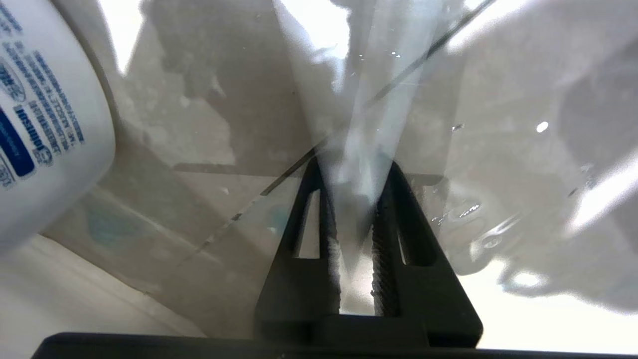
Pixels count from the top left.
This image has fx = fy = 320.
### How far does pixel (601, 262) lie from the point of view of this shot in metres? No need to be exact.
0.11 m

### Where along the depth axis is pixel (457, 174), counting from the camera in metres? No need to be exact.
0.10 m

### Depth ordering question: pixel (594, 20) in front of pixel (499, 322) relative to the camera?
Yes

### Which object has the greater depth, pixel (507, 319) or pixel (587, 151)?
Pixel (507, 319)

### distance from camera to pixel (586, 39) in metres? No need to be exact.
0.08 m

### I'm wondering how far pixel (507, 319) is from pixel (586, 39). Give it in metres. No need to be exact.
0.11 m

